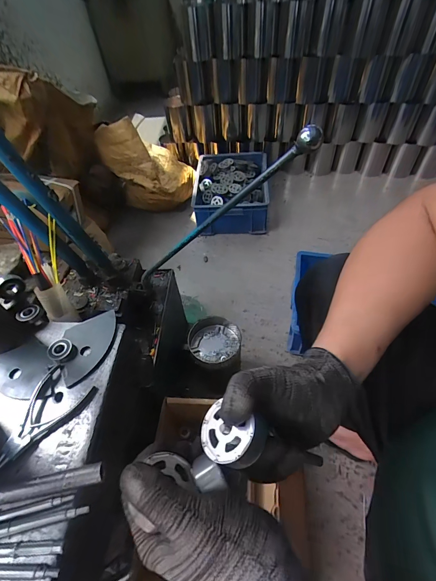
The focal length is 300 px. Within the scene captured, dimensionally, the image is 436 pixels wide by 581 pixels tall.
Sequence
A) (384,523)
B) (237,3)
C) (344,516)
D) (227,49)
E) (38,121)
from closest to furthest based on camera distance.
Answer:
(384,523), (344,516), (38,121), (237,3), (227,49)

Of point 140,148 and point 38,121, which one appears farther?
point 140,148

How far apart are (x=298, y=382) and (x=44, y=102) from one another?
1.043 meters

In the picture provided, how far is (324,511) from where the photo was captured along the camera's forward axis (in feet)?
2.225

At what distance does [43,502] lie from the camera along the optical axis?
329 millimetres

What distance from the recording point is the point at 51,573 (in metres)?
0.295

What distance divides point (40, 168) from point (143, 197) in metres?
0.394

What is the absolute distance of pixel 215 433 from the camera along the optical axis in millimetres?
254

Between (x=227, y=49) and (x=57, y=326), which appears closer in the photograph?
(x=57, y=326)

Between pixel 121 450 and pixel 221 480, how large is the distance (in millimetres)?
529

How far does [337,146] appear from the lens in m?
1.406

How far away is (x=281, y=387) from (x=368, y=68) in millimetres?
1563

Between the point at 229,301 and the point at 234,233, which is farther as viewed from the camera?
the point at 234,233

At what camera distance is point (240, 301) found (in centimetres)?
105.0

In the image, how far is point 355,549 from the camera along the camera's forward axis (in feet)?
2.081

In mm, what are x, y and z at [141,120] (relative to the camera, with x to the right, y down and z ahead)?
(-558, -1247, 2222)

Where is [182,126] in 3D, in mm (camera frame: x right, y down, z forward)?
(-172, -797, 1475)

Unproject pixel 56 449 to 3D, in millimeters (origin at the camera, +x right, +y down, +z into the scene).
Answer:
(-197, 195, 372)

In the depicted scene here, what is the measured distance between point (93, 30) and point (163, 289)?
2.198 m

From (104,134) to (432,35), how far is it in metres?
1.270

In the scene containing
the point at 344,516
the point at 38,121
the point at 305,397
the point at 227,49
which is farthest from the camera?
the point at 227,49

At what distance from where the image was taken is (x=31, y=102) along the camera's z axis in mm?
807

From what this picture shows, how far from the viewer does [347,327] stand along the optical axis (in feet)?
0.994
